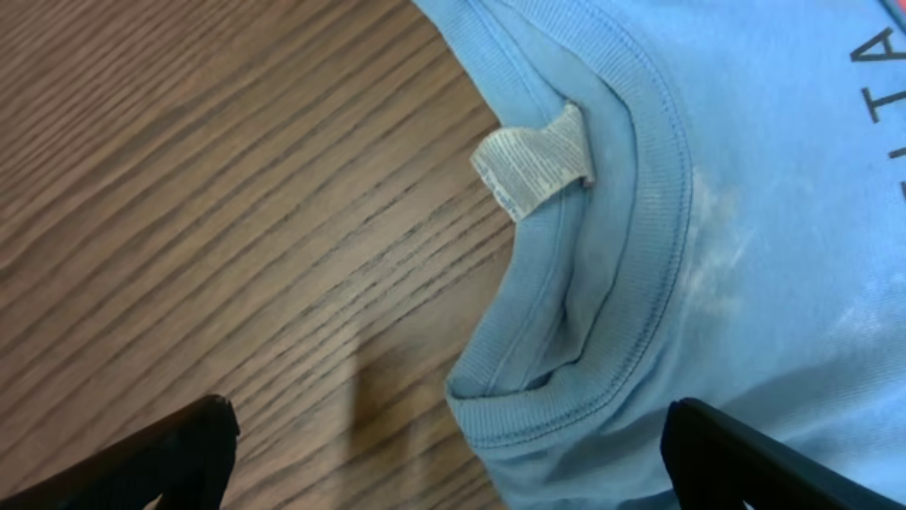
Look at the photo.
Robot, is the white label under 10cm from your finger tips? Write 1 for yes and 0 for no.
1
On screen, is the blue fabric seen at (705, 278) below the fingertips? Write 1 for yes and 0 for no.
0.
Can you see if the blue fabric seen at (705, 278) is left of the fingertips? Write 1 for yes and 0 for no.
0
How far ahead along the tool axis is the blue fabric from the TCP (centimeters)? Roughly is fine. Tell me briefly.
5cm in the pointing direction.
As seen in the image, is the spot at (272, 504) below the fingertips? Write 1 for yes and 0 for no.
1.
